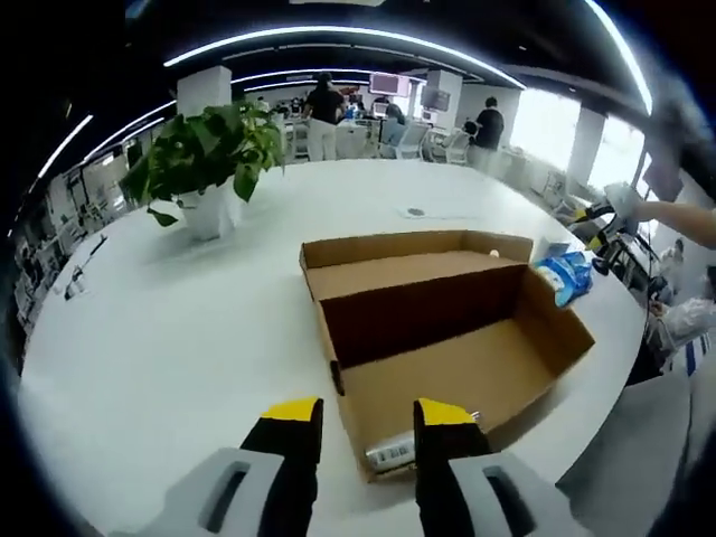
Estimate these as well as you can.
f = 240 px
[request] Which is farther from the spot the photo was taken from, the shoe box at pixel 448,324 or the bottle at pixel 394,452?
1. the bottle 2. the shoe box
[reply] 2
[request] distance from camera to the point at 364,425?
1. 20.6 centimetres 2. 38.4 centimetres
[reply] 1
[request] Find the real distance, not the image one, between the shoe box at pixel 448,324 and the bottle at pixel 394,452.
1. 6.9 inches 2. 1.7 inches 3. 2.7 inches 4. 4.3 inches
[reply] 1
